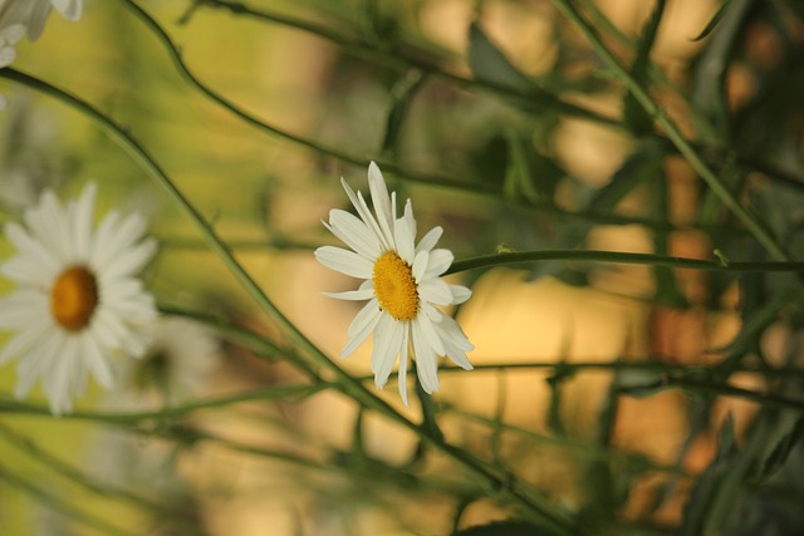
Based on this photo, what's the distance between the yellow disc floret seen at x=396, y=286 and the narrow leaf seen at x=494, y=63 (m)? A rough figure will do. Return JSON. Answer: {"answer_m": 0.15}
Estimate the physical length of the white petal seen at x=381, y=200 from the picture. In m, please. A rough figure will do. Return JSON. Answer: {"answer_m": 0.02}
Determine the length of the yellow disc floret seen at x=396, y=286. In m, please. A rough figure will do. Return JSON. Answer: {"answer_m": 0.02}
